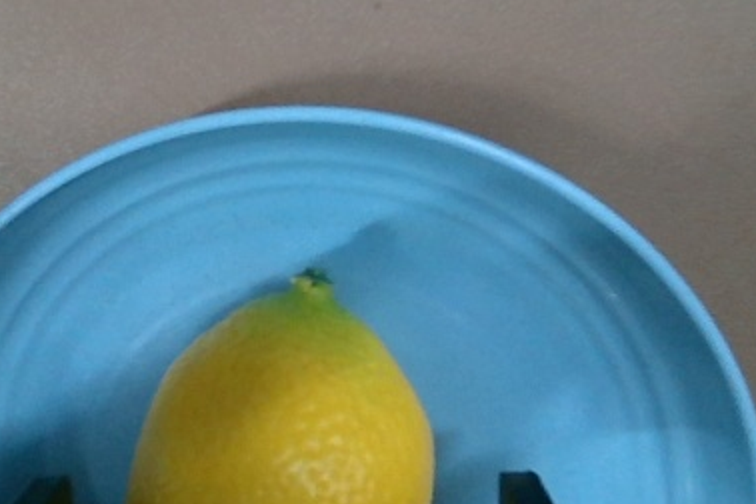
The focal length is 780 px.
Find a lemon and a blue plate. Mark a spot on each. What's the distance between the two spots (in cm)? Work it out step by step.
Lemon: at (279, 503), depth ≈ 12.5 cm
Blue plate: at (559, 353), depth ≈ 16.5 cm
Gap in the image plane ≈ 5.9 cm
Depth gap = 16.5 - 12.5 = 4.0 cm
Distance = sqrt(gap in the image plane^2 + depth gap^2) = sqrt(5.9^2 + 4.0^2) = 7.1 cm
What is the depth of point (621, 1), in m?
0.16
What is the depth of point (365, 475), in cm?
13.0
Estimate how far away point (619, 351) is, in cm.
16.1
